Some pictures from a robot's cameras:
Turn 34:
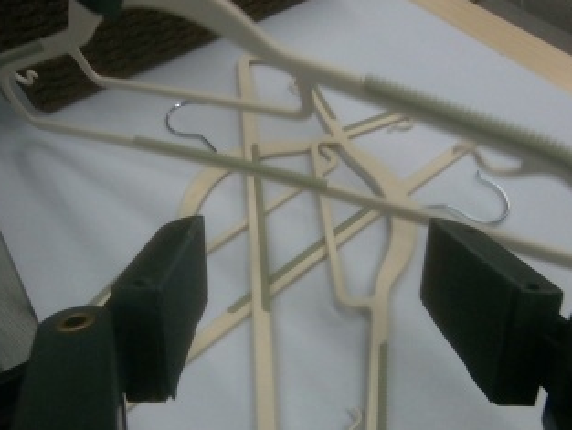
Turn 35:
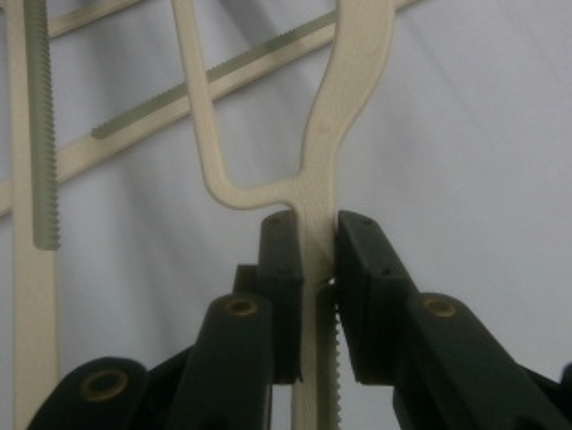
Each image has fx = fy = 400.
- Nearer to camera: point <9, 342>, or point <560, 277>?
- point <9, 342>
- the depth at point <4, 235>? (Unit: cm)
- 14.9 centimetres
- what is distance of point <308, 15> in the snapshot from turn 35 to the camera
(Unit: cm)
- 19.7 centimetres
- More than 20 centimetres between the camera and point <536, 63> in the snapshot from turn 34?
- yes
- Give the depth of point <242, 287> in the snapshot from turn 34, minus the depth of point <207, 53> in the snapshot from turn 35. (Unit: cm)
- 10.0 centimetres
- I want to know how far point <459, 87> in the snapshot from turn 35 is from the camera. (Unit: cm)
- 21.2 centimetres
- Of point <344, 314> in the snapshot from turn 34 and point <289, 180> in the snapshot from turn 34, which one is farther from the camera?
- point <289, 180> in the snapshot from turn 34
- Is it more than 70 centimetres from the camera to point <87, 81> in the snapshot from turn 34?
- no
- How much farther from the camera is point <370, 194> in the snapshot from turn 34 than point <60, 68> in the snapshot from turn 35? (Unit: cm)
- 16.0 centimetres
